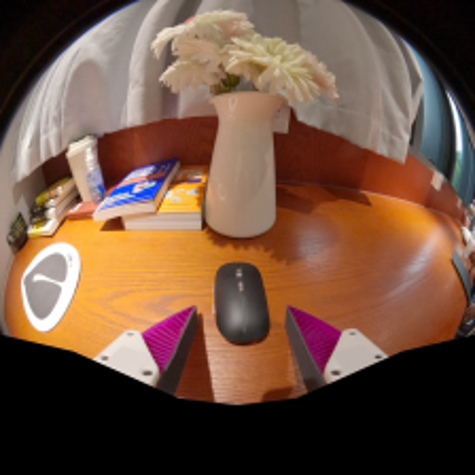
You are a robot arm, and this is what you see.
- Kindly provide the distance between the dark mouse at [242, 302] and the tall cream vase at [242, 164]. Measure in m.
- ~0.179 m
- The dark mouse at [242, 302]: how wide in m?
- Approximately 0.054 m.
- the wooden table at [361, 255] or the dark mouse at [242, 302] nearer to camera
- Should be the dark mouse.
